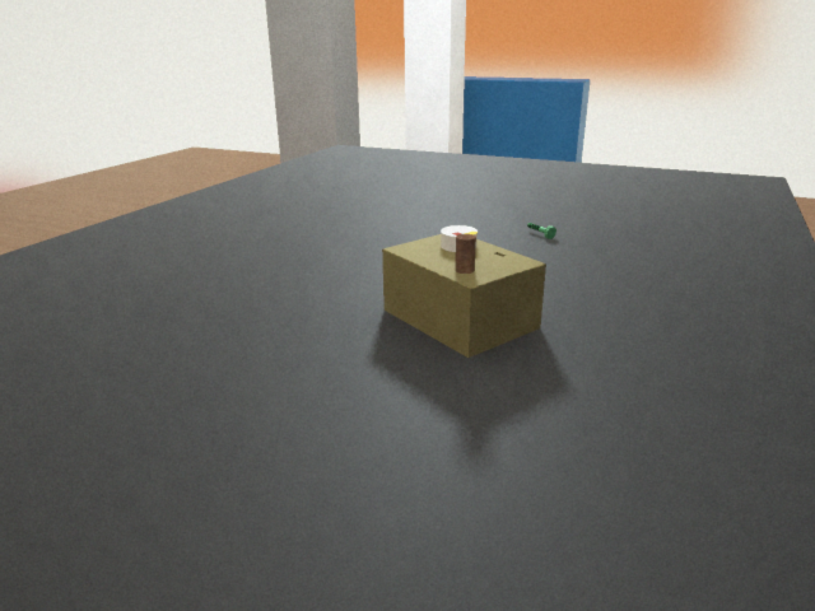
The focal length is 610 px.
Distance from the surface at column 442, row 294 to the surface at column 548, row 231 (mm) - 269 mm
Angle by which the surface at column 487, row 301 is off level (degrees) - 90°
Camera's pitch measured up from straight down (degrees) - 65°
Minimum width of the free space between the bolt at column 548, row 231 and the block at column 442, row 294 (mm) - 170 mm
